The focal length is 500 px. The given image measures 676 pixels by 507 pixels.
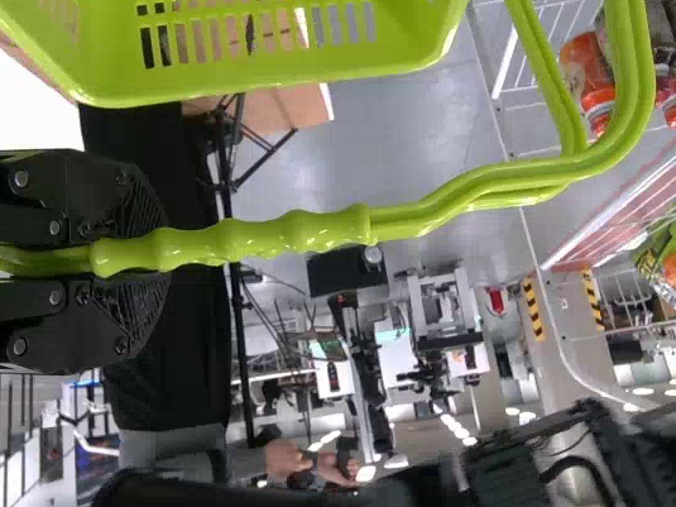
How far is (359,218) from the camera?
0.162 metres

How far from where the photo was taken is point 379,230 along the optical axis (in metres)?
0.165

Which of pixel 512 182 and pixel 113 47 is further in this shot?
pixel 113 47

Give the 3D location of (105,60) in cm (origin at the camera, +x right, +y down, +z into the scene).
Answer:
(-14.1, -11.7, 30.0)

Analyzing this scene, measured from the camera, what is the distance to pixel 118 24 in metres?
0.304

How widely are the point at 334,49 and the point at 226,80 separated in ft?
0.228

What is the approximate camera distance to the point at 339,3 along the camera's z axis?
0.309 metres

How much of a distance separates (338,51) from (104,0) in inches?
5.63

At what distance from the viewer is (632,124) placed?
0.581ft

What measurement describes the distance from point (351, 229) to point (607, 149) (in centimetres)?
9.7

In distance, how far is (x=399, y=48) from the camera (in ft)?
0.999

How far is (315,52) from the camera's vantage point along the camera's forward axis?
12.17 inches

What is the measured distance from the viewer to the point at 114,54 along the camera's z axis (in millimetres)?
303

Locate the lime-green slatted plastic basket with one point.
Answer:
(262, 86)

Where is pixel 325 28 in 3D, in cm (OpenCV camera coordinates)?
(-0.8, -14.0, 30.9)

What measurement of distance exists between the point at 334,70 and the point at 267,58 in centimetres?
4.2
